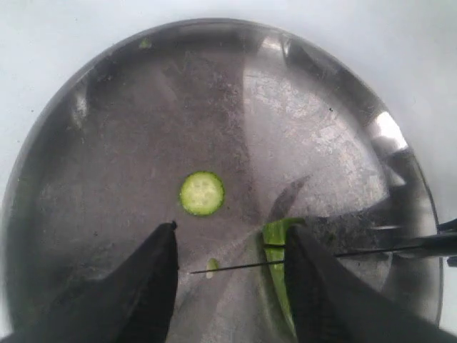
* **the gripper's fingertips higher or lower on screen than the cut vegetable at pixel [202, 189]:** Lower
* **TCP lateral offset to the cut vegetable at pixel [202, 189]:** Left 0.6 in
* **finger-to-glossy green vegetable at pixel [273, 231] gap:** 3.2 in
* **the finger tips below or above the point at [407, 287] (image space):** Above
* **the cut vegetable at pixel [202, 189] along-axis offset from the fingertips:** 2.4 in
